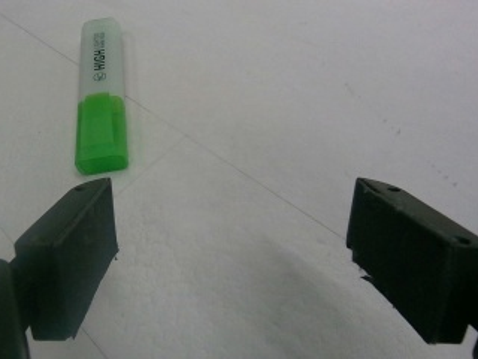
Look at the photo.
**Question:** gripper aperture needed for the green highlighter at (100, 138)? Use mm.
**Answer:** 23mm

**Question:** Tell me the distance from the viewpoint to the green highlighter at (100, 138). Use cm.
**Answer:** 15cm

